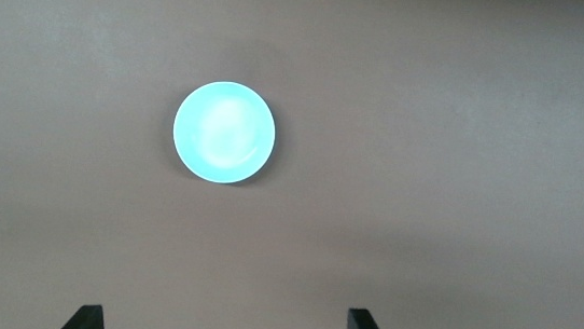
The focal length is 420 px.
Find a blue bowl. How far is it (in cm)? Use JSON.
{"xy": [223, 132], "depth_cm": 52.8}
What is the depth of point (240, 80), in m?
0.529
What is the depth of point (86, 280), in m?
0.555
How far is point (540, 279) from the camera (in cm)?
55.1
